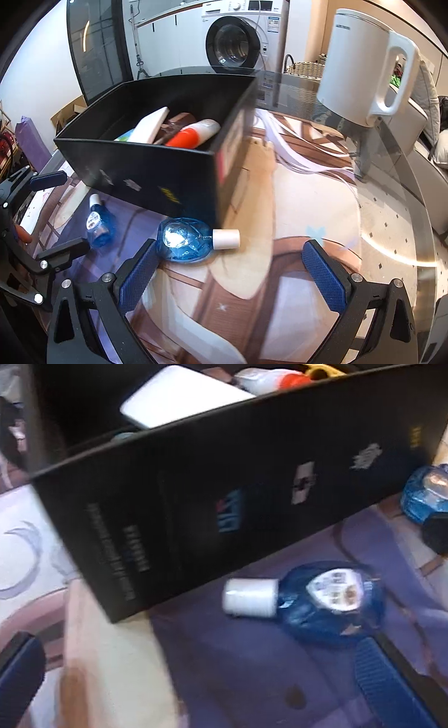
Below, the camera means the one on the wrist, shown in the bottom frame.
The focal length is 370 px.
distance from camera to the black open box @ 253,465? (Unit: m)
0.11 metres
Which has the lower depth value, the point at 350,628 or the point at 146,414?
the point at 350,628
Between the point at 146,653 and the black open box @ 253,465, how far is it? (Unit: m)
0.07 metres
